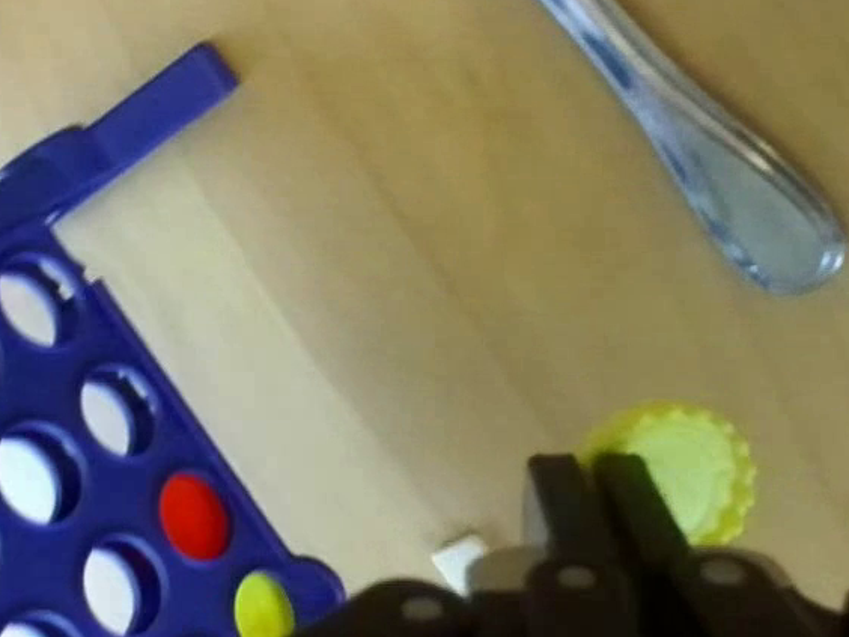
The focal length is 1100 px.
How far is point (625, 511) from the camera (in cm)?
14.5
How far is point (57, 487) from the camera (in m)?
0.269
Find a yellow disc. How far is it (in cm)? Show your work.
Pixel: (691, 449)
Endpoints: (619, 414), (748, 511)
Size in pixels = √((748 − 619)² + (511 − 414)²) = 161 px
Real size ≈ 2.4 cm
Depth = focal length × real size / size in pixels = 1100 × 2.4 / 161 = 16.4 cm
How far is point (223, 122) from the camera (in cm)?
31.2
